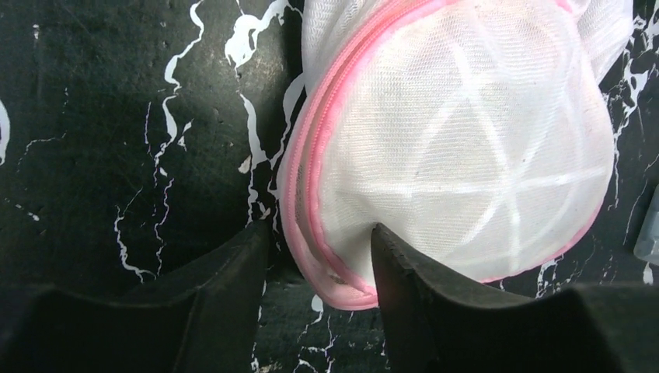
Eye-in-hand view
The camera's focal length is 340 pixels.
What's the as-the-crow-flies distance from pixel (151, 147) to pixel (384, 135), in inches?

3.4 inches

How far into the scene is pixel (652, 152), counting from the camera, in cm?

24.9 centimeters

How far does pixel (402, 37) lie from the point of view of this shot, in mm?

111 millimeters

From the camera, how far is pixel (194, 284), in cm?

7.9 centimeters

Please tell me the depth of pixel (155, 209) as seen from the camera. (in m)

0.133 meters

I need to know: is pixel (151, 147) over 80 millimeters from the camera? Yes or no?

Yes

